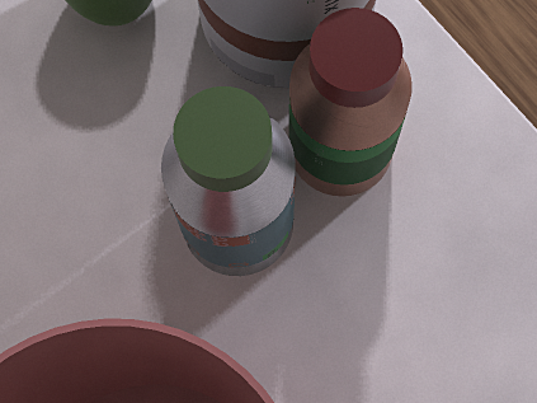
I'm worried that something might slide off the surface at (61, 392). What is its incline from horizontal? 85 deg.
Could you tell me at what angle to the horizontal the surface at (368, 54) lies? 0 deg.
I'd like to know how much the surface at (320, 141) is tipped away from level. 89 deg.
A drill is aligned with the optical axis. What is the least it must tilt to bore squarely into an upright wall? 73 deg.
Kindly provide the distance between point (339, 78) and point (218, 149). 4.7 cm.
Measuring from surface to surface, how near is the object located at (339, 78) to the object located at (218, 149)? 0.9 cm.
